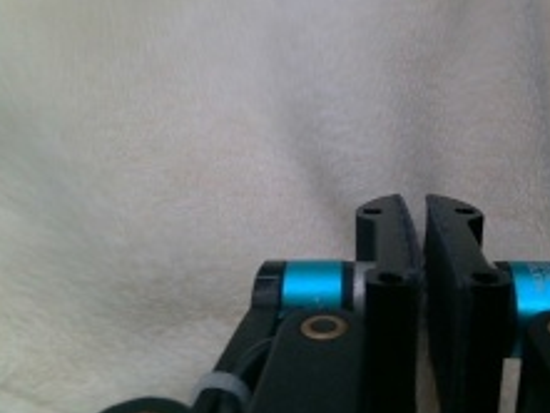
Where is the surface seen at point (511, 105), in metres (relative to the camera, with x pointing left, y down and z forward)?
(-0.070, -0.030, 0.152)

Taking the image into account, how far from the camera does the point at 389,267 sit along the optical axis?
0.083m

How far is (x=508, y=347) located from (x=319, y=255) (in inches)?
2.30

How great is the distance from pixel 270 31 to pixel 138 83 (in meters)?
0.045

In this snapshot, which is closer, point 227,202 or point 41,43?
point 227,202

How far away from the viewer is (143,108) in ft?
0.562

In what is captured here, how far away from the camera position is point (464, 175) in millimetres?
141

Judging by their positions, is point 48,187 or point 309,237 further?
point 48,187

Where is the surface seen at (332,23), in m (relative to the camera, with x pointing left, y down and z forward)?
(-0.019, -0.058, 0.173)

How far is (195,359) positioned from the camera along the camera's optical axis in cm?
13.4

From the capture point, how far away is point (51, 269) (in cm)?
15.0

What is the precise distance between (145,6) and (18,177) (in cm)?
7.1

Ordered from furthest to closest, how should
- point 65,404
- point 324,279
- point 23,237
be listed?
point 23,237 > point 65,404 > point 324,279

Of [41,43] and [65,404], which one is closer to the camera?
[65,404]

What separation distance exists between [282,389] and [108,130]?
0.126 metres

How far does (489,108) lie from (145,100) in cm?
10.3

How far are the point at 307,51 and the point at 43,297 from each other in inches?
4.02

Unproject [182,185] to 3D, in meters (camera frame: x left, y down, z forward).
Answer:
(0.025, -0.006, 0.157)

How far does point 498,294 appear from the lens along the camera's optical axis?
0.246ft

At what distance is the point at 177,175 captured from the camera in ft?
0.521

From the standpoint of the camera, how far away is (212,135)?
6.45 inches

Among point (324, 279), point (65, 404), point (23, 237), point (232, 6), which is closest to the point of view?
point (324, 279)

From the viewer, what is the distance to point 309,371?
0.064m
